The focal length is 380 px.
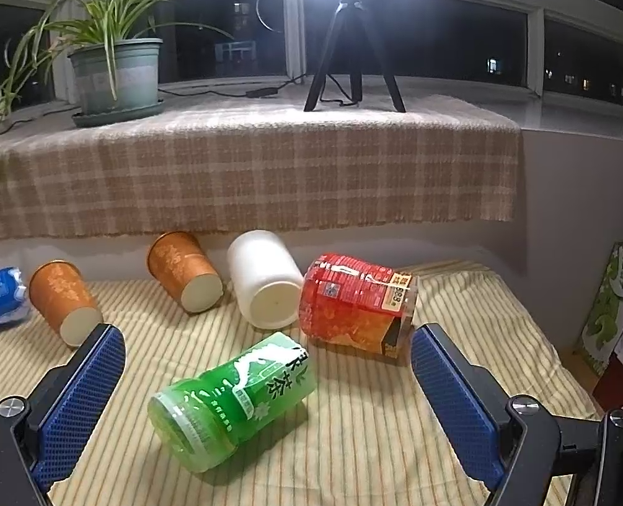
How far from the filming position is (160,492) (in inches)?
8.53

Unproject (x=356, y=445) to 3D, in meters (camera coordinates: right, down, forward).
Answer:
(0.037, 0.147, 0.264)

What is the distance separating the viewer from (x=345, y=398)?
1.009 ft

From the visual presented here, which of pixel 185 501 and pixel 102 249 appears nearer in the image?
pixel 185 501

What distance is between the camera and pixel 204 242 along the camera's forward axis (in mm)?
454

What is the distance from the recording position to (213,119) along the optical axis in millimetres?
424

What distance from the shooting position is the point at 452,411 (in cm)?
8.7

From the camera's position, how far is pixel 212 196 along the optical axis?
427 mm

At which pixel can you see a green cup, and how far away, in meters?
(232, 401), 0.235 meters

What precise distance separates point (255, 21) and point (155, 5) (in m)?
0.329

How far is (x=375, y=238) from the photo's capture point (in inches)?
18.87

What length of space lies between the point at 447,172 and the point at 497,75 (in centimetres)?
102.0

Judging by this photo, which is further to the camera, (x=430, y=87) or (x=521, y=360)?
(x=430, y=87)

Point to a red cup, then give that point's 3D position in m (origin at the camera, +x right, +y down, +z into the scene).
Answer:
(359,305), at (0.041, 0.044, 0.317)

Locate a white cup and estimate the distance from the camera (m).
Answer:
(265, 279), 0.356 m

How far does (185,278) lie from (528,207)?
0.469m

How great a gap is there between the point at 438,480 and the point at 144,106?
565 millimetres

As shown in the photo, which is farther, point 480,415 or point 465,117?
point 465,117

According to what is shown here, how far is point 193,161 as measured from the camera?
15.93 inches

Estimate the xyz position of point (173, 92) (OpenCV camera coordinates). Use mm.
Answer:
(-410, -484, 1025)
